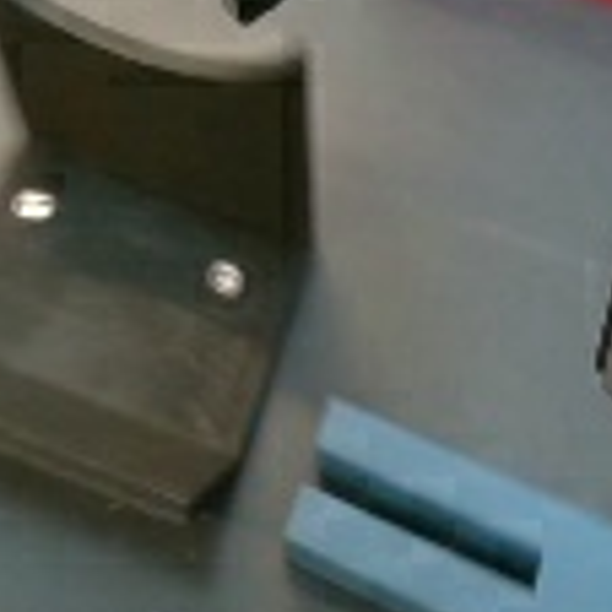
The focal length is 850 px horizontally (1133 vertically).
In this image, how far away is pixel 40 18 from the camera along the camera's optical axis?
289 millimetres

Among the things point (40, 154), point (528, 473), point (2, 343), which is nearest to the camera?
point (528, 473)

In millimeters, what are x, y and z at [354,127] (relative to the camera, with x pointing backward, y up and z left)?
(-343, 54, -20)

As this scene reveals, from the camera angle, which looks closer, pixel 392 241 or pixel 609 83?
pixel 392 241

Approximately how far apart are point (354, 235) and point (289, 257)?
28 millimetres

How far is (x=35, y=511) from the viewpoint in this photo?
0.282 meters

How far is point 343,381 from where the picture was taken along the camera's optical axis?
11.61 inches

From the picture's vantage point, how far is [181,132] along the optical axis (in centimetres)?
29.9

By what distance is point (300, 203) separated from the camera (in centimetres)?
30.0

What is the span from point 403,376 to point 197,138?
0.094m

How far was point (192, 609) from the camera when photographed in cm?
26.5

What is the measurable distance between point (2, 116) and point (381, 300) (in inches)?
6.52

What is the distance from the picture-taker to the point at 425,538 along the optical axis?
0.886ft

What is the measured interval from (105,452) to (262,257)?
0.273 feet

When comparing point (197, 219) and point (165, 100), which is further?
point (197, 219)

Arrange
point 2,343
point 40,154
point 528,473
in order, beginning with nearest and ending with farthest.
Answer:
point 528,473
point 2,343
point 40,154

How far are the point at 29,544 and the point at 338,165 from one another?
152mm

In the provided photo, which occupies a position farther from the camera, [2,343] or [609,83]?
[609,83]

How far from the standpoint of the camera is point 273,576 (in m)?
0.268

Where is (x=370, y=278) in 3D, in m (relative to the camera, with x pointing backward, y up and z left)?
(-0.313, 0.008, -0.025)

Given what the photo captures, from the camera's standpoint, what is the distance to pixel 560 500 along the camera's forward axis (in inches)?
10.11

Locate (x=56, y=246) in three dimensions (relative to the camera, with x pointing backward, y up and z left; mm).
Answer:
(-315, 16, 89)

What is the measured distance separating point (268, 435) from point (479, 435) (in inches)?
2.81
